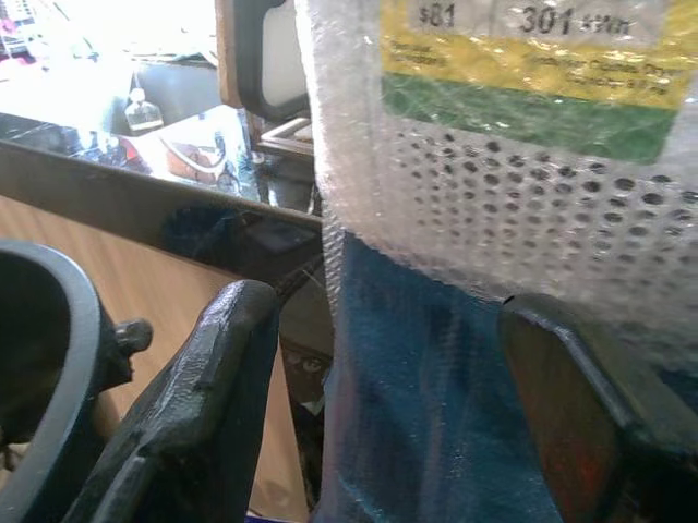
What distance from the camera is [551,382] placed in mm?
79

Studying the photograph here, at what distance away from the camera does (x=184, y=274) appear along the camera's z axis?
55.9 cm

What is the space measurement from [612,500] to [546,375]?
0.076 ft

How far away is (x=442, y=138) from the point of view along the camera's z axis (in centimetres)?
14.7

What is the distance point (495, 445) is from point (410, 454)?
6.6 centimetres

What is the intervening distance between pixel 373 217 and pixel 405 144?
0.139 ft

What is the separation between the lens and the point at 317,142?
212 millimetres

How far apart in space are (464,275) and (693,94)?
0.303ft

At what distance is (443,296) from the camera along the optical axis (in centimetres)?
19.9

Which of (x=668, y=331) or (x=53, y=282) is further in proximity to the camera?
(x=53, y=282)

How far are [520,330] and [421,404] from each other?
0.16 m

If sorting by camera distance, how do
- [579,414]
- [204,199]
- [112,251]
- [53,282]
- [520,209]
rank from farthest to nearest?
1. [112,251]
2. [204,199]
3. [53,282]
4. [520,209]
5. [579,414]

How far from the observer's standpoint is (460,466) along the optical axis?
23.2cm

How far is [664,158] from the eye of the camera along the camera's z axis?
11.0 cm

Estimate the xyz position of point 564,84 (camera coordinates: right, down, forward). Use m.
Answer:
(0.057, -0.045, 0.114)

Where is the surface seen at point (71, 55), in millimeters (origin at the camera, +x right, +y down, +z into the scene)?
(-679, -501, 1098)

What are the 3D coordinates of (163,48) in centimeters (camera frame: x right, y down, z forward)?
(-42.9, -49.0, 103.6)

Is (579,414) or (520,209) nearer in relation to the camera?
(579,414)

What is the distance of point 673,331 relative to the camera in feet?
0.44

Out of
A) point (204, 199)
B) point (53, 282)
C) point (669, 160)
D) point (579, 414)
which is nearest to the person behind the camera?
point (579, 414)

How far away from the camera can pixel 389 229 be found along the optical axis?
0.618 feet

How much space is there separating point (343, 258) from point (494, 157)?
0.13m

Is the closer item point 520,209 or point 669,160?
point 669,160
